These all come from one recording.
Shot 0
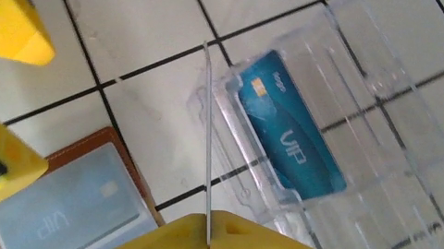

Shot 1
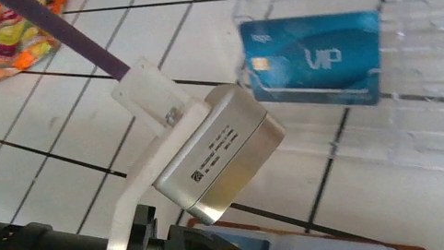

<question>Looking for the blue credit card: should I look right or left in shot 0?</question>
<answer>right</answer>
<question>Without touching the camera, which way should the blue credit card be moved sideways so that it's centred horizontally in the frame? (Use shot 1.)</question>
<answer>left</answer>
